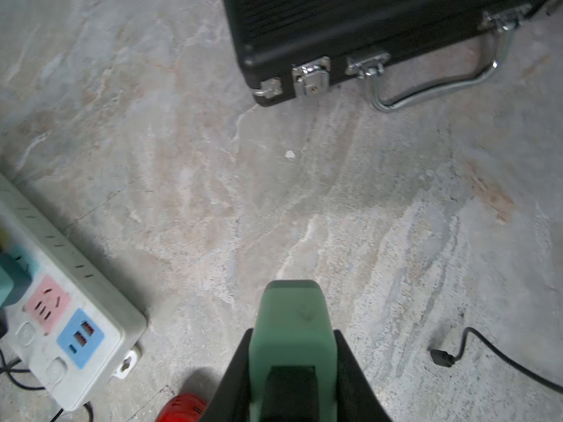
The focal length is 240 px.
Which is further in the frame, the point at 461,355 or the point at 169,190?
the point at 169,190

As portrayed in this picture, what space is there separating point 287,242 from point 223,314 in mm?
85

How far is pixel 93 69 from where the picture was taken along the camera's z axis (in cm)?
26.0

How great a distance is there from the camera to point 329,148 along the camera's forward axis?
0.216 metres

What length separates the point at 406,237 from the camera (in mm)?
200

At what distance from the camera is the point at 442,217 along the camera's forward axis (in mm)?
197

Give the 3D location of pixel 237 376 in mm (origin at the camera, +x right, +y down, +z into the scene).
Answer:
(-13, 46, 72)

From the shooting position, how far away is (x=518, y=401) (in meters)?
0.178

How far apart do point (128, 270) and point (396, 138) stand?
0.276 metres

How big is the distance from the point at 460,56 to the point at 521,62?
0.166ft

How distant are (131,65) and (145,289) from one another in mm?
217

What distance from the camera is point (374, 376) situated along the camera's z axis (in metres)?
0.194

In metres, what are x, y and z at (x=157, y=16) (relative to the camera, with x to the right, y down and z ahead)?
(-0.132, -0.194, 0.256)

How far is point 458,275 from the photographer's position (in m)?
0.191

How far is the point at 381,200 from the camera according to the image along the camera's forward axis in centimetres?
20.5

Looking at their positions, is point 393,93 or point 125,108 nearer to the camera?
point 393,93
